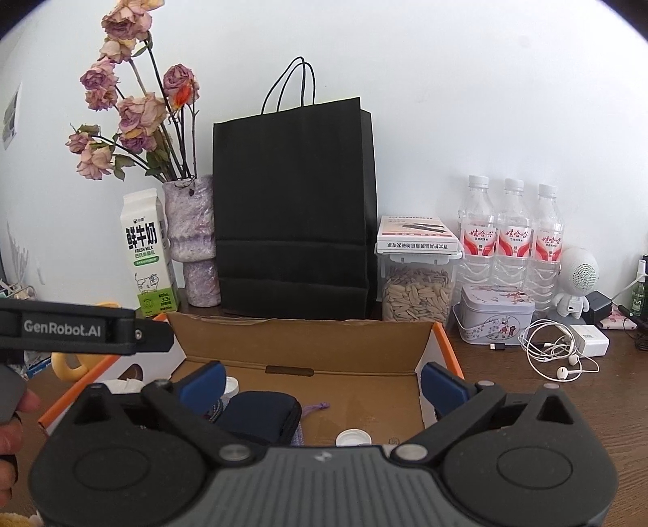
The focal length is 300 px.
Find the depth of the white cap at column 353, row 438.
9.4 inches
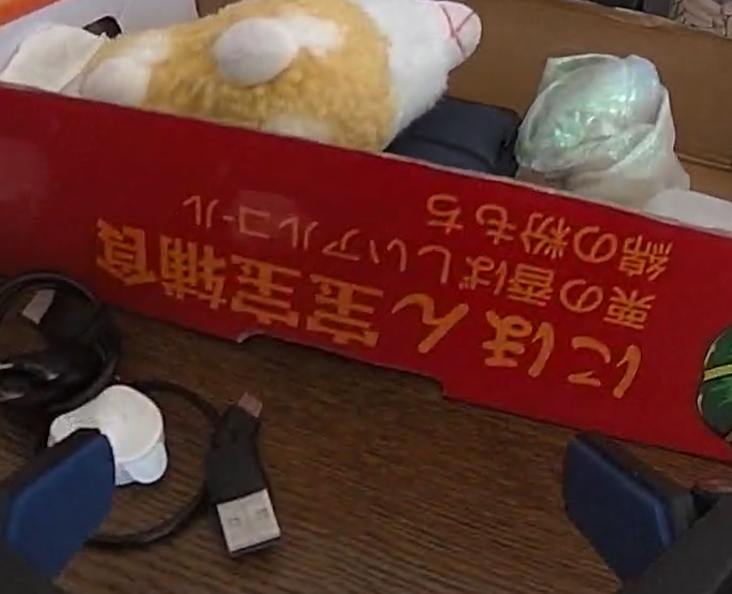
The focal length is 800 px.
Find the depth of the pale crumpled bag at column 600, row 122.
10.5 inches
